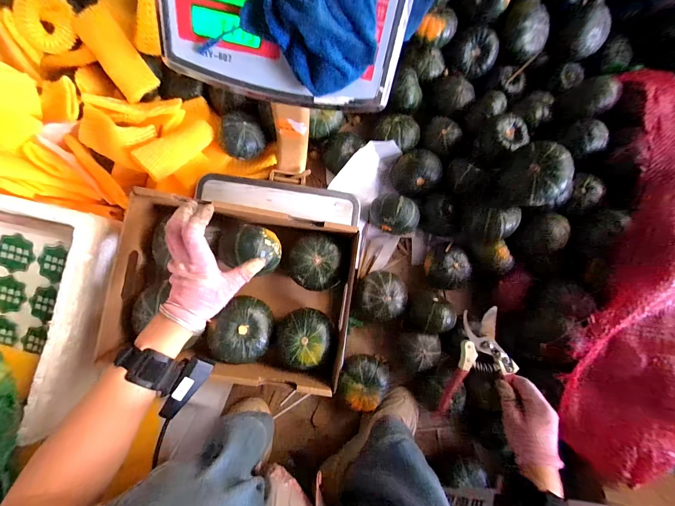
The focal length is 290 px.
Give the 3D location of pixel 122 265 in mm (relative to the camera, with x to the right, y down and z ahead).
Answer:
(-318, 18, 433)

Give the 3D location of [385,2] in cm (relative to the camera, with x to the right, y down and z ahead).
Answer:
(4.5, -23.4, 27.4)

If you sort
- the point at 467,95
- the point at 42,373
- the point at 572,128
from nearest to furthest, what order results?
the point at 42,373 → the point at 572,128 → the point at 467,95

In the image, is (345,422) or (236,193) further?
(345,422)

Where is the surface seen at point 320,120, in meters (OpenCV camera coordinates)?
(-0.035, -0.261, 0.579)

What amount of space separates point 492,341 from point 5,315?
2.531ft

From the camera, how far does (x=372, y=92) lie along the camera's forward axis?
12.47 inches

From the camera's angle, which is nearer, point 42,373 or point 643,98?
point 42,373

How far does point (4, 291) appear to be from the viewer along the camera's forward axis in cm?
45.8

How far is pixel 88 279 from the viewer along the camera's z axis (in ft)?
1.449

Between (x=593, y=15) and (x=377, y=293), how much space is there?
0.652 meters

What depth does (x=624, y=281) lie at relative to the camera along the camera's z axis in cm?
48.6

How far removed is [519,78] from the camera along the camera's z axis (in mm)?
596

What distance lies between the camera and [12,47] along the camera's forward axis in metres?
0.478

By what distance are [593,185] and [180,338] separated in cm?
70.7

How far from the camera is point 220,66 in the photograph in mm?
305

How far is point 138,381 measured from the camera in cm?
30.7

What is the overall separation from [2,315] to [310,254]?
497 mm

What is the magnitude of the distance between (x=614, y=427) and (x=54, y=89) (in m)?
1.008

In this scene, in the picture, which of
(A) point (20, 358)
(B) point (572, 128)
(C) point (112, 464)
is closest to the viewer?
(C) point (112, 464)

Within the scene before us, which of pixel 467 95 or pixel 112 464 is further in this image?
pixel 467 95

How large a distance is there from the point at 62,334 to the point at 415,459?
1.735ft

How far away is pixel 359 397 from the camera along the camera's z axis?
0.552 meters
